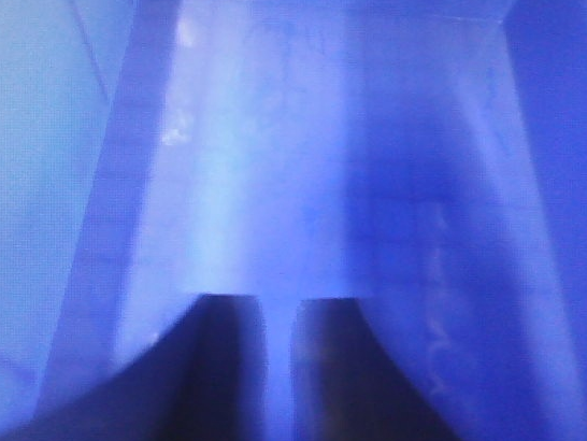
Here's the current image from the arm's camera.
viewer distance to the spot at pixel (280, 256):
34.5cm
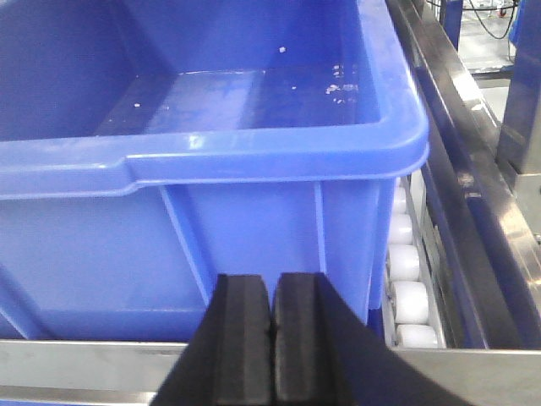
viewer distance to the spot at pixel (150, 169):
17.1cm
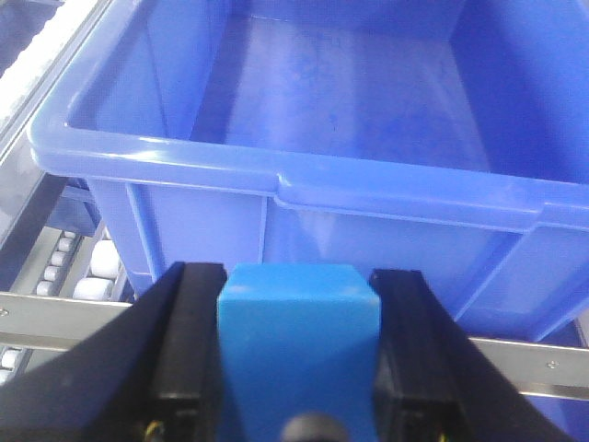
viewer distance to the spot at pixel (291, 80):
54.6cm
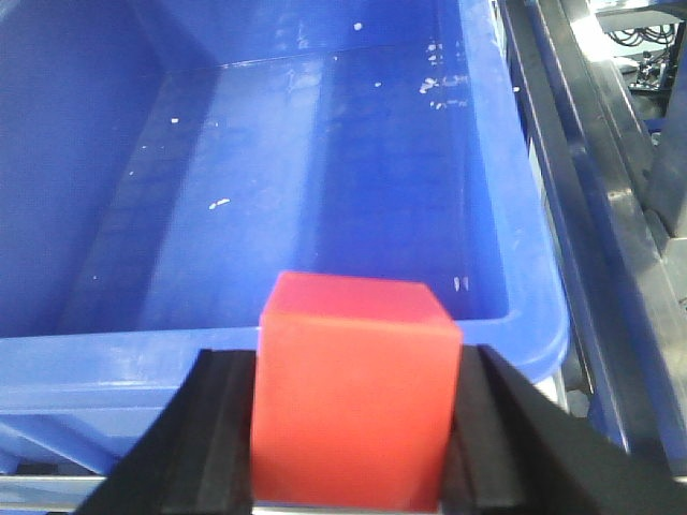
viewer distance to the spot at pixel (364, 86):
55.0cm
